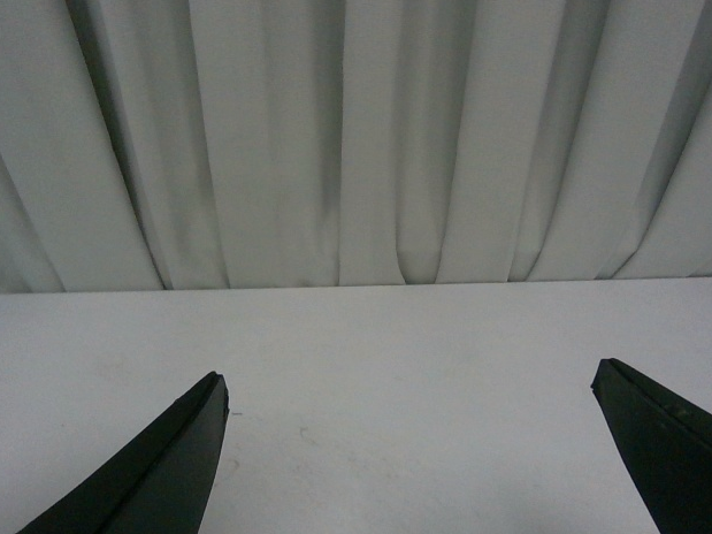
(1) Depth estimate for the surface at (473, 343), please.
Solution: 51.6 cm
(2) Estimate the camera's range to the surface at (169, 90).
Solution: 45.6 cm
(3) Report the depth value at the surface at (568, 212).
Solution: 54.0 cm
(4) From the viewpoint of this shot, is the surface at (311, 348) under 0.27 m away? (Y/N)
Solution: N
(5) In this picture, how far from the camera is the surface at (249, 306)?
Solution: 57.4 cm
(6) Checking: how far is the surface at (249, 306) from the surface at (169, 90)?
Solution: 26.1 cm
